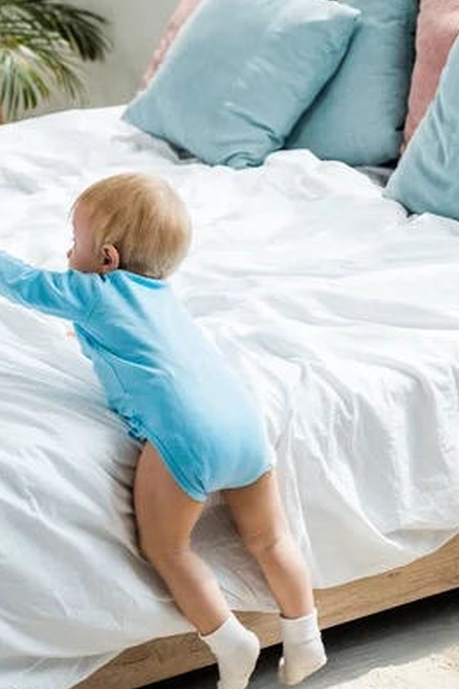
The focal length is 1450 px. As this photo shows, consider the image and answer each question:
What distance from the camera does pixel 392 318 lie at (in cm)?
225

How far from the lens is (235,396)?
189cm

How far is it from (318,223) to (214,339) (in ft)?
2.03

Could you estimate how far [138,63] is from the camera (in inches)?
167

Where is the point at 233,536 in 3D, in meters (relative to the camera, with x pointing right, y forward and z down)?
(0.01, 1.98, 0.26)

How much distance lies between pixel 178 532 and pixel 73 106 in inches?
116

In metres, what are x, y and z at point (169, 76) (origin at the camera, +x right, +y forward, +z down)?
(-0.13, 3.25, -0.60)

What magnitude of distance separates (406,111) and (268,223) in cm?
52

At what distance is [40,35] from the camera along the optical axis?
13.5 ft

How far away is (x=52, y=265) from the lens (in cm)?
245

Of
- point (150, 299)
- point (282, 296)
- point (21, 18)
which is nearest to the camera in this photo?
point (150, 299)

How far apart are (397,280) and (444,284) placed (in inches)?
3.0

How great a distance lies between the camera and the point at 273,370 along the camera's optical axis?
2.06m

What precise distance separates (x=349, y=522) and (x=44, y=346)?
0.51 meters

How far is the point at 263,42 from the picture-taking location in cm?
312

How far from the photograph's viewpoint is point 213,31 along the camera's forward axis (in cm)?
321

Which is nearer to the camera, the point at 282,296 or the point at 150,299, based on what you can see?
the point at 150,299

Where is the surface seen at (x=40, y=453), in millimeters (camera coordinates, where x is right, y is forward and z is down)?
(-240, 1841, 138)

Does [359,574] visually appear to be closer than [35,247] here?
Yes

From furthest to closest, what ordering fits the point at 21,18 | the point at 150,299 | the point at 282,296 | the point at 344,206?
the point at 21,18, the point at 344,206, the point at 282,296, the point at 150,299

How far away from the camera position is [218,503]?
6.49 ft

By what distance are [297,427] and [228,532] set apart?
17 cm

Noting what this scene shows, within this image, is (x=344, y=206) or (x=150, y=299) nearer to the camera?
(x=150, y=299)
